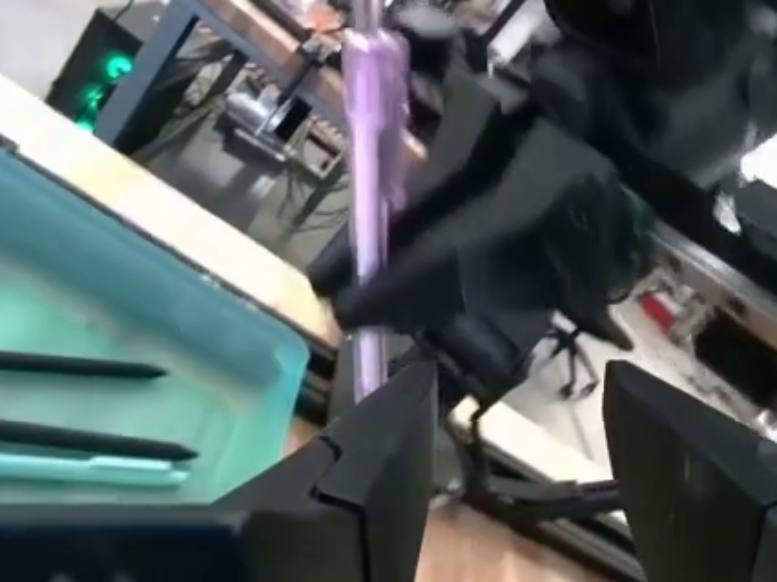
Operator: Quick check: fingertips to the glossy translucent purple pen seen at (x=369, y=243), along the approach axis, how far? A rough figure will do.
Robot: Roughly 0.06 m ahead of the tips.
Operator: What is the forward (approach-axis) distance from the jaw tips to the mint-green translucent bin seen at (x=24, y=274)? A rough figure will do.
Robot: About 0.22 m along the axis.
Operator: Measure how far the glossy translucent purple pen seen at (x=369, y=243) sits above or below the gripper's centerline in the wrist view. A rough figure will do.
Robot: Roughly 0.01 m up.
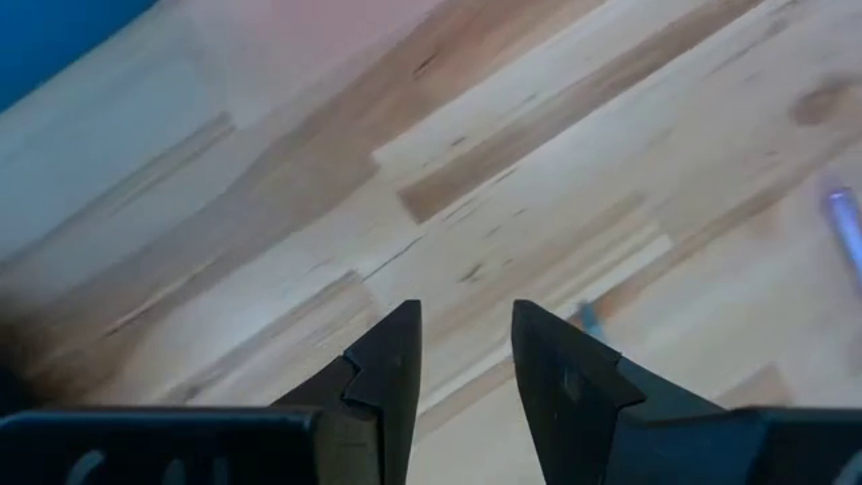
Operator: Quick check: fingertips to the glossy translucent purple pen seen at (x=839, y=208), along the approach axis, how far? A rough figure will do.
Robot: Roughly 0.14 m ahead of the tips.
